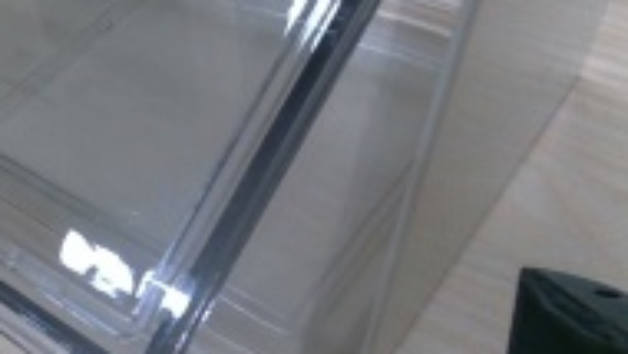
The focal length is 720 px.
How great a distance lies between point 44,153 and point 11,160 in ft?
0.034

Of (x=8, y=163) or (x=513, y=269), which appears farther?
(x=8, y=163)

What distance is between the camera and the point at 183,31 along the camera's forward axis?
243 mm

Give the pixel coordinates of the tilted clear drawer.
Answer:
[133,349]

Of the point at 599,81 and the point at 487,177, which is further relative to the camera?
the point at 599,81

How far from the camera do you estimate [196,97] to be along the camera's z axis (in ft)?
0.726

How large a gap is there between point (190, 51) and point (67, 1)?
0.186 feet

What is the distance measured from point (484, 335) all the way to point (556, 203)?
0.147 feet

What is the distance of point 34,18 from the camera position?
0.250 m

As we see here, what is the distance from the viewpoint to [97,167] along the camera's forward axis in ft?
0.667

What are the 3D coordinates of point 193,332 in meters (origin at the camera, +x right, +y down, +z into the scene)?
(-0.013, 0.016, 0.075)

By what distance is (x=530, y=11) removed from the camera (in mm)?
135

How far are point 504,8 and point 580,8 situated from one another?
6.4 cm

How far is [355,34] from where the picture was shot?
0.081 meters

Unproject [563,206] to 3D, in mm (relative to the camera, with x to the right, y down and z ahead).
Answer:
(61, 8, 196)

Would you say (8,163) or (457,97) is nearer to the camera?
(457,97)

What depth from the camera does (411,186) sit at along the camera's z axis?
0.403ft

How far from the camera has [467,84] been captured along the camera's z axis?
12.1cm
